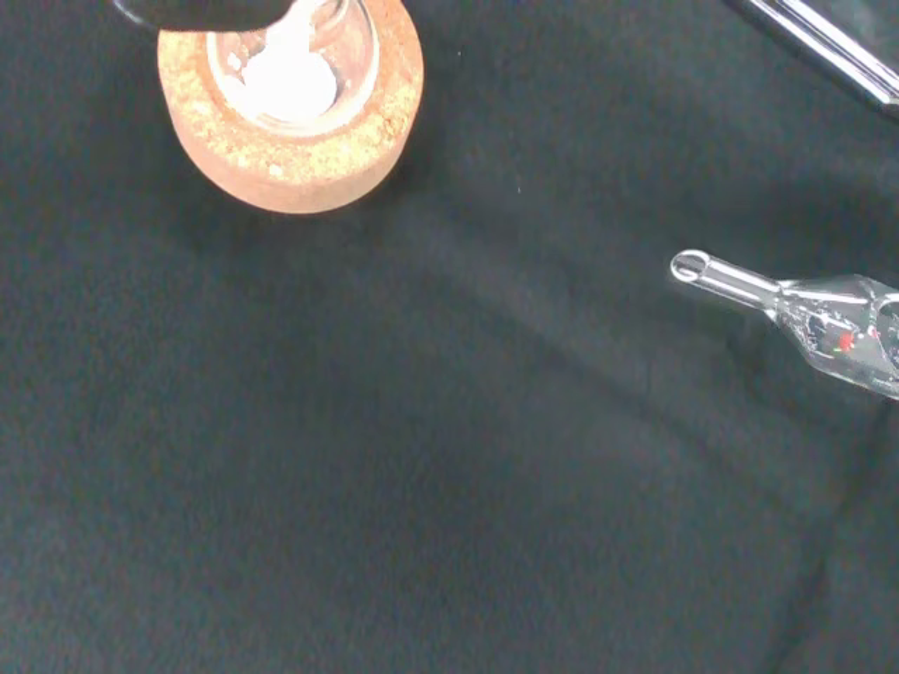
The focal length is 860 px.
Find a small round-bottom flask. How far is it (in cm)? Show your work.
Position in the image: (295, 111)
Edge pixels: (179, 137), (422, 79)
Apparent size = sqrt((422 - 179)^2 + (137 - 79)^2) = 250 px
True size ≈ 7.6 cm
Distance from the camera = focal length * true size / apparent size = 860 * 7.6 / 250 = 26.1 cm
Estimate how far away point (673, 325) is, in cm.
30.4
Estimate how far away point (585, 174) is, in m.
0.31
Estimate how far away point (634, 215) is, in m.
0.31
